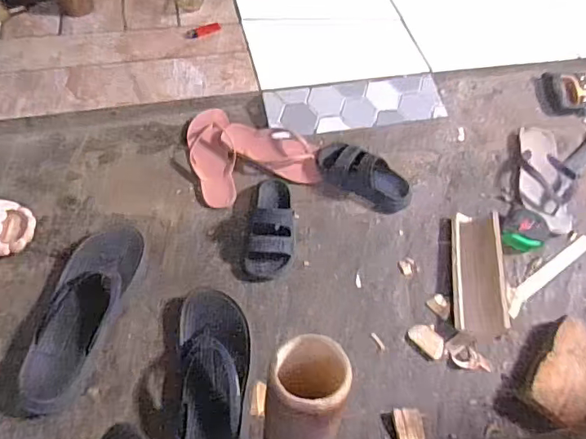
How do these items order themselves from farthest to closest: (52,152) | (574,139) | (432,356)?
(574,139) → (52,152) → (432,356)

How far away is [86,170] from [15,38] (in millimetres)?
368

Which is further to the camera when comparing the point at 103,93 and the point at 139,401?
the point at 103,93

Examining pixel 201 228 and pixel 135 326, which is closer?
pixel 135 326

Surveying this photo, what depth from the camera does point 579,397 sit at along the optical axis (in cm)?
73.2

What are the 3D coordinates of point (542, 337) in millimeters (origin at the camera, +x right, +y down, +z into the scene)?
(397, 184, 800)

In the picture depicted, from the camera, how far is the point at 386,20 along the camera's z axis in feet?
3.673

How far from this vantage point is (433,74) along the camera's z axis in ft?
3.428

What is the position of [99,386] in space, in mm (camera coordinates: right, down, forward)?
(-283, 239, 703)

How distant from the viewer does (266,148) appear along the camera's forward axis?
3.010 ft

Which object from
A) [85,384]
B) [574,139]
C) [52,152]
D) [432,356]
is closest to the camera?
[85,384]

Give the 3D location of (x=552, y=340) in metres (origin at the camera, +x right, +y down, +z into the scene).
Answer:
(0.405, 0.186, 0.786)

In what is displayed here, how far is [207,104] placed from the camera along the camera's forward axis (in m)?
0.955

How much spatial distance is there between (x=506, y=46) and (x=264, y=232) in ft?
2.517

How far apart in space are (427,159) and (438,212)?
0.121 metres

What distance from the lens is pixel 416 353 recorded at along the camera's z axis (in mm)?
797

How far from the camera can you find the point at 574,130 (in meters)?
1.040

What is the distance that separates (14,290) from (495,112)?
1.011 metres

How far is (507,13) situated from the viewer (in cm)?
118.0

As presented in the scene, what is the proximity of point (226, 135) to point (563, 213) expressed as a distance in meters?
0.676

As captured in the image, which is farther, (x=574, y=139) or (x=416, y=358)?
(x=574, y=139)

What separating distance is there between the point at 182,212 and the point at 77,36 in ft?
1.628

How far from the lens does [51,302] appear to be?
73.2cm
